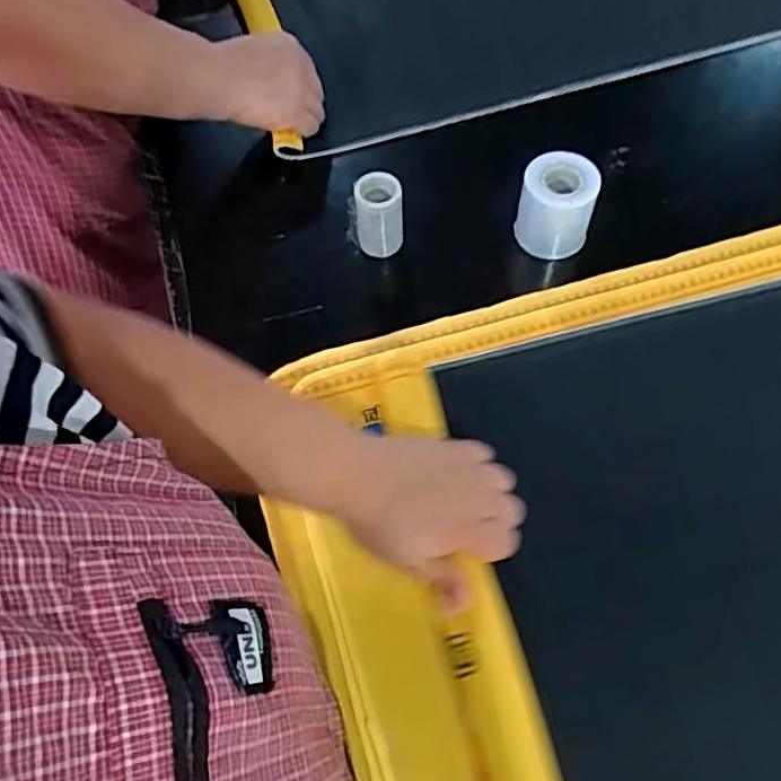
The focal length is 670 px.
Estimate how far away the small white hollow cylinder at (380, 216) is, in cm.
61.6
